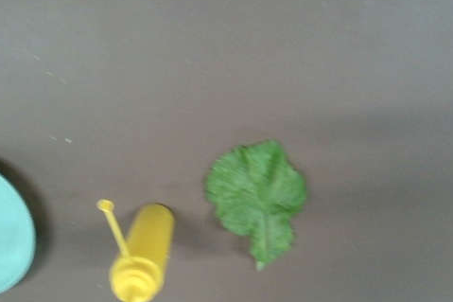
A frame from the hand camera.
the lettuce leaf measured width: 110 mm
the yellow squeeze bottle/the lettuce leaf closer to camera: the yellow squeeze bottle
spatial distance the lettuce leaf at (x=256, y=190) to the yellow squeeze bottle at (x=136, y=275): 188 mm
